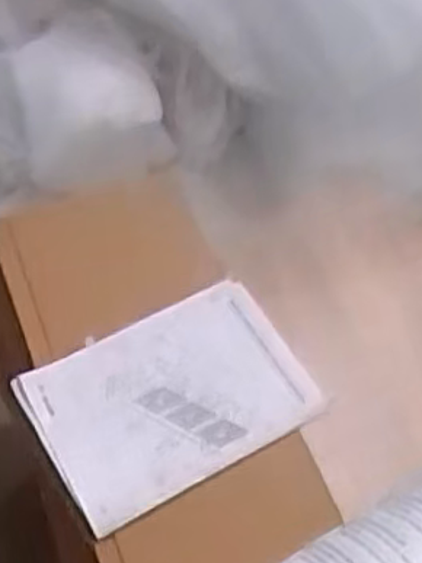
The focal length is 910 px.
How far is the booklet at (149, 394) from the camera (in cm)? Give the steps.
Edge pixels: (52, 465), (281, 337)
Real size ≈ 27.8 cm
Size in the image = √((281 − 52)² + (465 − 337)²) = 262 px
Distance = focal length × real size / size in the image = 910 × 27.8 / 262 = 96.6 cm
